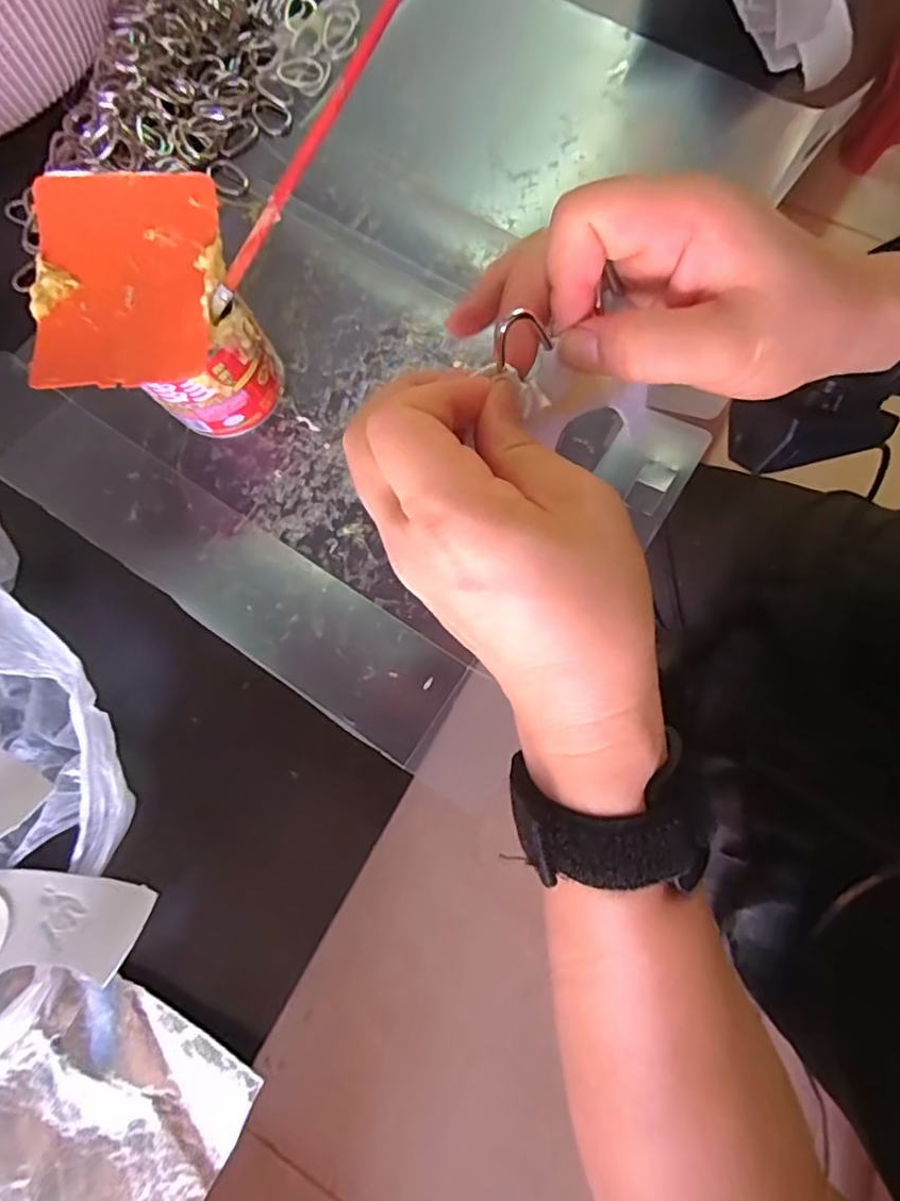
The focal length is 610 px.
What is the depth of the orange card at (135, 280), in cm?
27.4
